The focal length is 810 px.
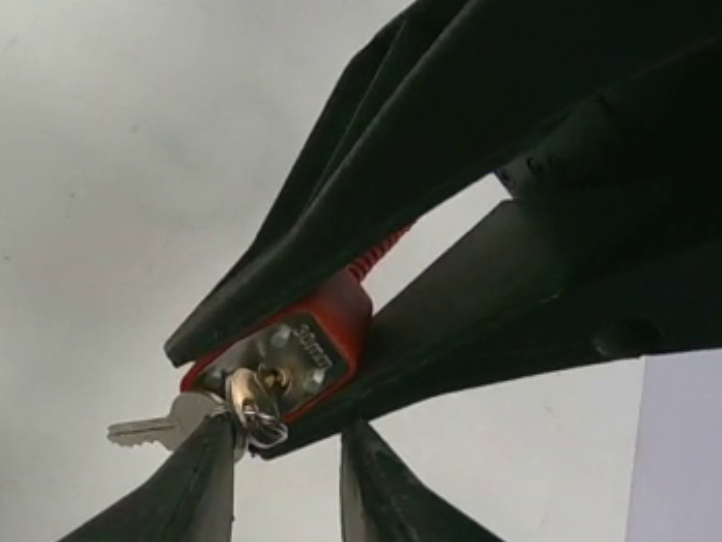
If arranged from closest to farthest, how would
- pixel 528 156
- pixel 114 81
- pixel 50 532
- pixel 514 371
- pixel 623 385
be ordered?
1. pixel 514 371
2. pixel 528 156
3. pixel 50 532
4. pixel 114 81
5. pixel 623 385

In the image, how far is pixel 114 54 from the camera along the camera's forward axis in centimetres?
26.7

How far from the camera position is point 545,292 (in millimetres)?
126

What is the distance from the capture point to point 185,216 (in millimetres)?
288

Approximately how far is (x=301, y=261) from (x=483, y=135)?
0.124 ft

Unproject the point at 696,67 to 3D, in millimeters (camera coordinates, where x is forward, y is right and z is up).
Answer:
(116, 45, 27)

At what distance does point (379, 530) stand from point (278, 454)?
0.068m

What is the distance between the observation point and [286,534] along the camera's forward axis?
12.68 inches

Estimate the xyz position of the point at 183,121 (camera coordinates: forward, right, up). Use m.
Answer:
(0.291, -0.064, 0.054)

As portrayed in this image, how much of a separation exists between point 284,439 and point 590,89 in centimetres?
8.4

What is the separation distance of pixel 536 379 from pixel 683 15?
1.519ft

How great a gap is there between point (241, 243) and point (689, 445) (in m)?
0.513

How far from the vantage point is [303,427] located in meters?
0.152

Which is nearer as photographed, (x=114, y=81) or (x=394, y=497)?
(x=394, y=497)

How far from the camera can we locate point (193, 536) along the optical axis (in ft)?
0.298

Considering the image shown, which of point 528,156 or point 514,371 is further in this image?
point 528,156

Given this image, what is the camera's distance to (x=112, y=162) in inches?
10.37

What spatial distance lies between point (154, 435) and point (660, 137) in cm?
10.6

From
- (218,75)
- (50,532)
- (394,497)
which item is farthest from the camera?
(218,75)

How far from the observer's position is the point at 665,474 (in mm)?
682

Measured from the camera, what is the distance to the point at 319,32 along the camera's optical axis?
1.189 feet

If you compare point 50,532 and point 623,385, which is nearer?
point 50,532

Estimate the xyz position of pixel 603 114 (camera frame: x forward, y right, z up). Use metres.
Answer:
(0.138, 0.039, 0.025)
